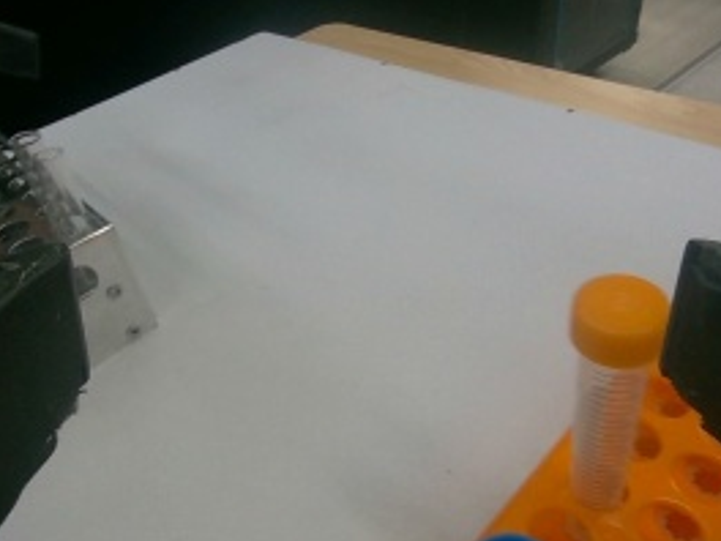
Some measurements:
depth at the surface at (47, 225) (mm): 295
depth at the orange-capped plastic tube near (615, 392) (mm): 146
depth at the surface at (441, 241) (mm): 370
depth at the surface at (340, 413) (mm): 281
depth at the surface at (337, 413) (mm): 281
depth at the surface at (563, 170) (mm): 413
